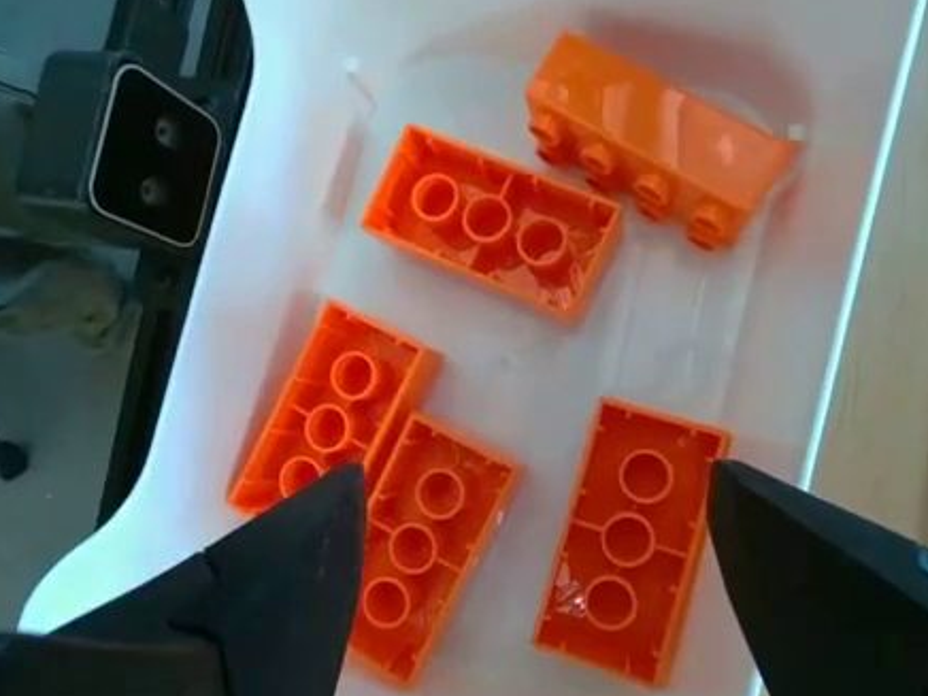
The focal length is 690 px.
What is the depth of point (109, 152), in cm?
18.2
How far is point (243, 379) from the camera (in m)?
0.189
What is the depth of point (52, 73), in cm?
18.2
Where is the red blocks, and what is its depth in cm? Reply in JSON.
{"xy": [488, 218], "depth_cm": 18.9}
